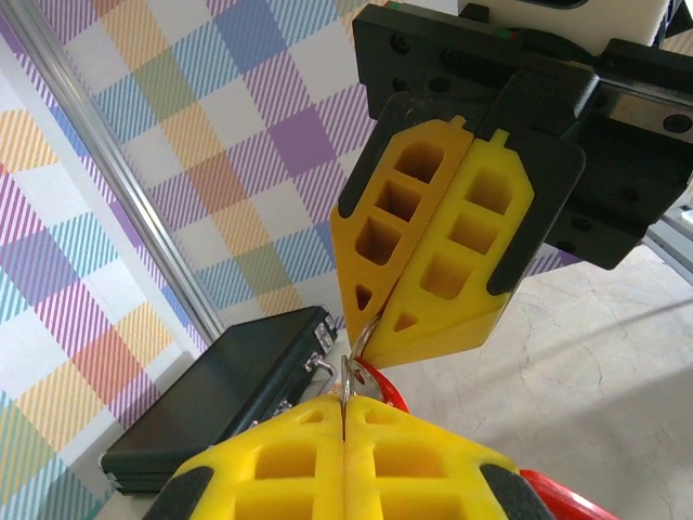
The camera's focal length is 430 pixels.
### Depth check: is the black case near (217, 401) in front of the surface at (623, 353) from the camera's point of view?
nope

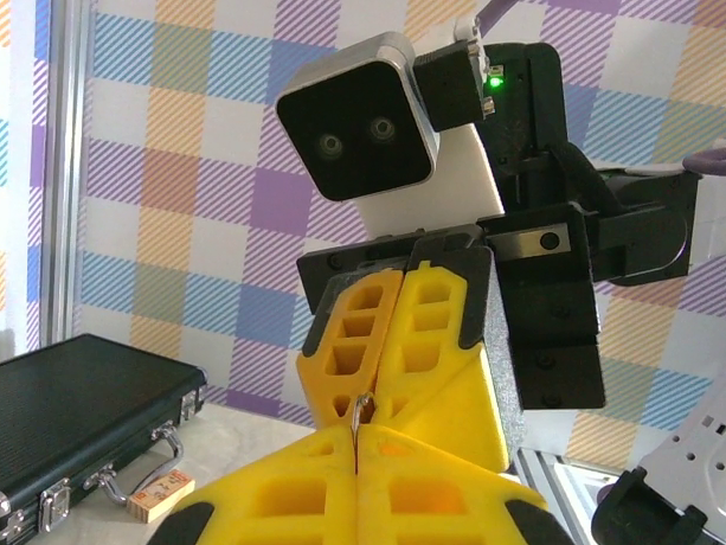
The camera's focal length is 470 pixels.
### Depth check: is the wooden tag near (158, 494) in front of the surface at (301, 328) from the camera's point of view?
yep

